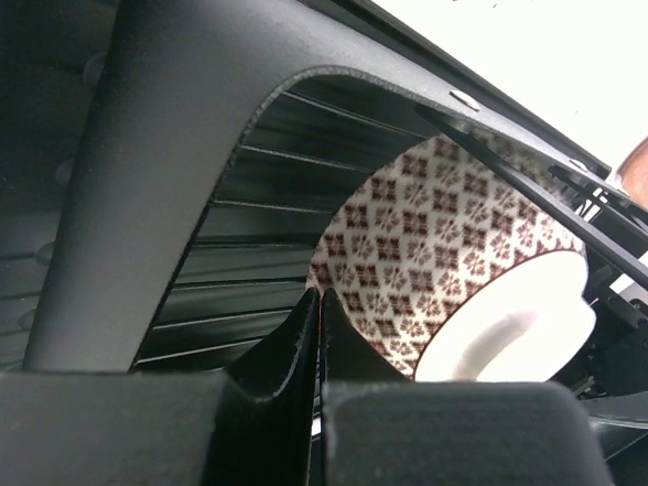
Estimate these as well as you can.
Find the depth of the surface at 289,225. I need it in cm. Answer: 19.6 centimeters
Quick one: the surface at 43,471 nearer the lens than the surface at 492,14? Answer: yes
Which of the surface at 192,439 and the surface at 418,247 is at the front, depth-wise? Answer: the surface at 192,439
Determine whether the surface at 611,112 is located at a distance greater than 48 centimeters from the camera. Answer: no
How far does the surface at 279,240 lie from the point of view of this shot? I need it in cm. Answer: 20.1 centimeters
